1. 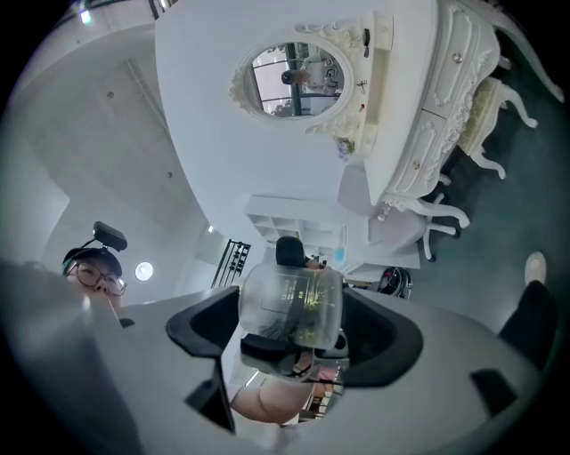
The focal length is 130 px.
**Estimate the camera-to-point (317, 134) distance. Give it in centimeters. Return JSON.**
{"result_cm": 75.8}

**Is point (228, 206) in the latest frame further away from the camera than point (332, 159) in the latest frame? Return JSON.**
{"result": true}

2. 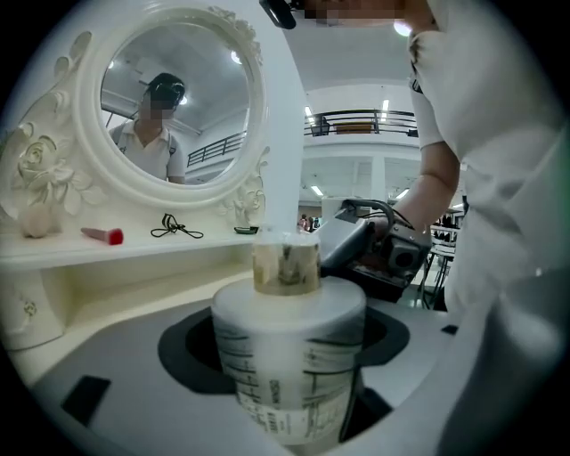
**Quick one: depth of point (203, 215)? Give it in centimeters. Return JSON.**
{"result_cm": 29.5}

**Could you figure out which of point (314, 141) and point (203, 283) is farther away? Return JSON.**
{"result": "point (314, 141)"}

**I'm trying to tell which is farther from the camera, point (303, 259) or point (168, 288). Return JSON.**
{"result": "point (168, 288)"}

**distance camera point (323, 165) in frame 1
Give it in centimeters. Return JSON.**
{"result_cm": 100.7}

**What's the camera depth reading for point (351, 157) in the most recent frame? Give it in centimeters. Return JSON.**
{"result_cm": 256.7}

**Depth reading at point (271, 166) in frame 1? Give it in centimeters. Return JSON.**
{"result_cm": 115.2}

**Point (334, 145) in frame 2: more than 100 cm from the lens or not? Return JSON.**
{"result": true}

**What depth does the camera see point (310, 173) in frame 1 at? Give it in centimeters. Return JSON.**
{"result_cm": 112.2}

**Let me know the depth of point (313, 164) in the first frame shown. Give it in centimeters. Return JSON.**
{"result_cm": 102.5}

